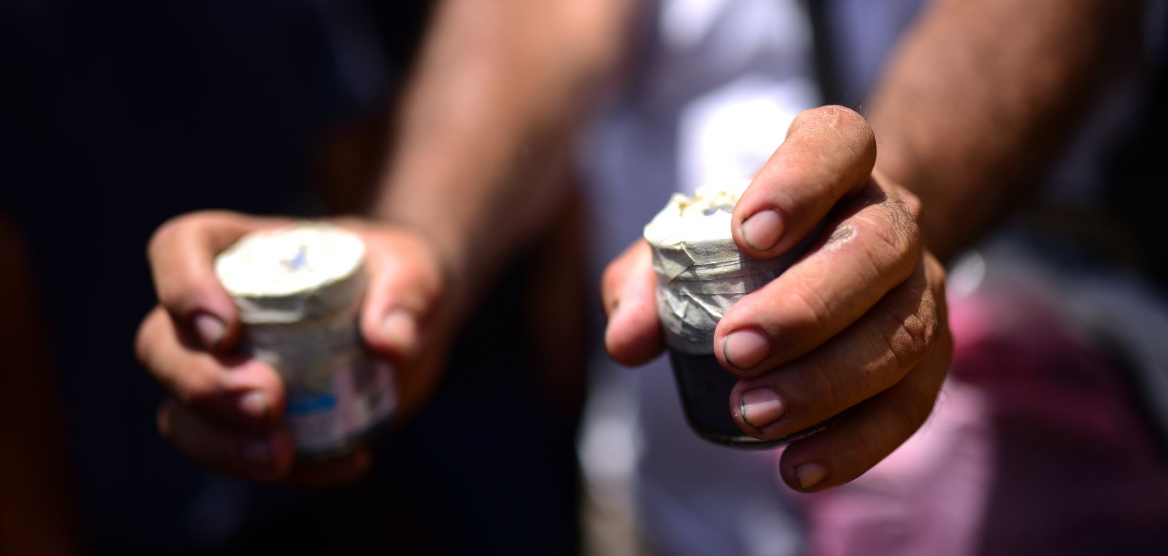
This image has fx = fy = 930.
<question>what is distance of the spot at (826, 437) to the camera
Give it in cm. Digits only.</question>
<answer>24.9</answer>
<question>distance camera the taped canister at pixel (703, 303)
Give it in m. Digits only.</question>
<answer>0.252</answer>
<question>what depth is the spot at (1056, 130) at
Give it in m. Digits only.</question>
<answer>0.371</answer>
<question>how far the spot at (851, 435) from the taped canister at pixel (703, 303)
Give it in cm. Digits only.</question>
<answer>5.2</answer>
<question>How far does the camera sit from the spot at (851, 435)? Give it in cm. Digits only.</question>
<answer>24.7</answer>
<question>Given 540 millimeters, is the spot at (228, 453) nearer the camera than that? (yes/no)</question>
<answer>yes</answer>
